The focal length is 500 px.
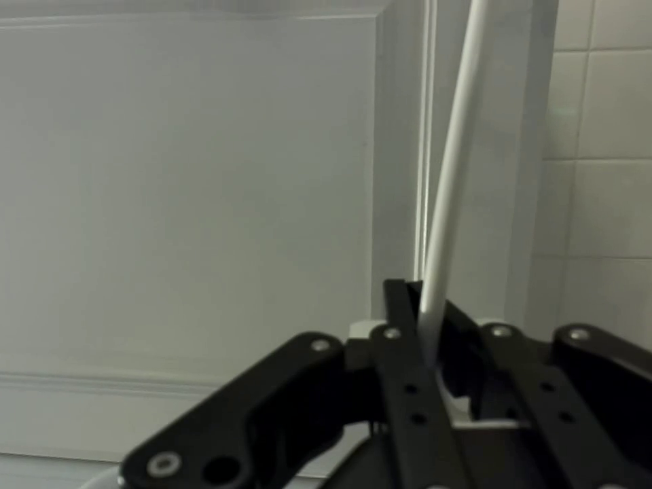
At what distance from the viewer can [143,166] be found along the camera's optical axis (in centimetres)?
29.7

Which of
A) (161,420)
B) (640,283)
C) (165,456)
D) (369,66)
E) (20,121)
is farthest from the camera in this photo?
(640,283)

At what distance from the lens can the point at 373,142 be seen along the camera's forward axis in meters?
0.272

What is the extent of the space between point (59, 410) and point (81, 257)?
0.410 feet

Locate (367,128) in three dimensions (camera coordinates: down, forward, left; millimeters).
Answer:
(-63, 270, -23)

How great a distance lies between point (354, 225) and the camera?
0.285 meters

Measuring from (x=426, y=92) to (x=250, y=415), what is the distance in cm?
21.2

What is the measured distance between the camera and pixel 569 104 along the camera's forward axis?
53.0cm

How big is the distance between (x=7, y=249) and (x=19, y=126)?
0.083 m

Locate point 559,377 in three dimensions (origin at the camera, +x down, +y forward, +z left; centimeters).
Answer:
(2.6, 9.9, -4.6)

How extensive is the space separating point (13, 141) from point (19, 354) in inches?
5.94

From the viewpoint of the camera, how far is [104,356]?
342mm

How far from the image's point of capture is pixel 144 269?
1.042 ft

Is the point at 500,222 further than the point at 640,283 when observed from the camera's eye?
No

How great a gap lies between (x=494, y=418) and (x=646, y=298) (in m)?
0.570

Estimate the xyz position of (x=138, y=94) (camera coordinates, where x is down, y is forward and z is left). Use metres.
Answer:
(-0.086, 0.285, 0.107)

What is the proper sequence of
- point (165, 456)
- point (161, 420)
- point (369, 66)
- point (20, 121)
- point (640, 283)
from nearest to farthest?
point (165, 456) → point (369, 66) → point (20, 121) → point (161, 420) → point (640, 283)

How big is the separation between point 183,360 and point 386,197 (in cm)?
17.4

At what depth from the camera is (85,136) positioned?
297 mm

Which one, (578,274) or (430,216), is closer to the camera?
(430,216)

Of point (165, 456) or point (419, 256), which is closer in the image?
point (165, 456)

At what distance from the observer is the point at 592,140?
21.06 inches

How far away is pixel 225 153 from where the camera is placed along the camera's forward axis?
0.942 feet
